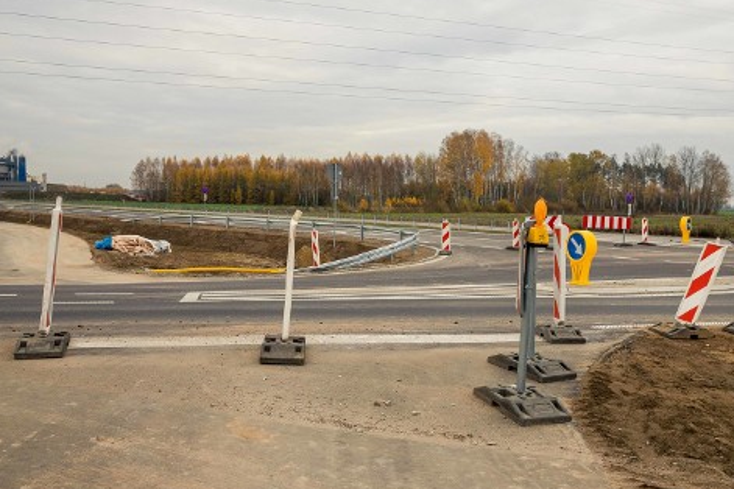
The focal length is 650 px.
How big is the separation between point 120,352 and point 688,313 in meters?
7.37

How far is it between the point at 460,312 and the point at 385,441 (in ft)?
20.6

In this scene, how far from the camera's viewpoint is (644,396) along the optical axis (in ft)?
20.1

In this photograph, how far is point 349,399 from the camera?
5.89 m

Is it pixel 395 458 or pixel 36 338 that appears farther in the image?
pixel 36 338

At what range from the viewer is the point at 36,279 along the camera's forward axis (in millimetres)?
16917

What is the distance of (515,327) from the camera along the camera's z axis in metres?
9.50

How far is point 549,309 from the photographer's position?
37.7ft

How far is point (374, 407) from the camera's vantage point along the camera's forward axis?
572 centimetres

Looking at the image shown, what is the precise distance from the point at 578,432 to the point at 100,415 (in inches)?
153

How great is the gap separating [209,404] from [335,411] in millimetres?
1099

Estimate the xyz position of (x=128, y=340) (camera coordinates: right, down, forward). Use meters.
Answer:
(-2.95, 1.19, 8.12)

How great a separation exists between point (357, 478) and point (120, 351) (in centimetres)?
428

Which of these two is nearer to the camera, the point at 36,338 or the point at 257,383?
the point at 257,383

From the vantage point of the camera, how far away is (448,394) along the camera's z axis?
6.11 metres

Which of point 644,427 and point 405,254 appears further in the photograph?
point 405,254

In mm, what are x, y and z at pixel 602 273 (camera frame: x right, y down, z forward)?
(6844, 843, 18673)

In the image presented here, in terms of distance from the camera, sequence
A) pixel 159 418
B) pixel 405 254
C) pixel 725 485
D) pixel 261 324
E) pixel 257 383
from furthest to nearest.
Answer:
pixel 405 254
pixel 261 324
pixel 257 383
pixel 159 418
pixel 725 485

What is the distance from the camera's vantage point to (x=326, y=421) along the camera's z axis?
533 centimetres

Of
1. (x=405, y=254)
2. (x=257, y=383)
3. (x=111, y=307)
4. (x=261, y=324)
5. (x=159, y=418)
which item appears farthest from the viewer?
(x=405, y=254)

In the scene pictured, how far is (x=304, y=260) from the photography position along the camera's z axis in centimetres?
2682

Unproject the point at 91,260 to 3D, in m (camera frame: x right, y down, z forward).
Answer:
(-9.45, 0.57, 22.56)

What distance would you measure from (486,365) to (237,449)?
3.35 meters
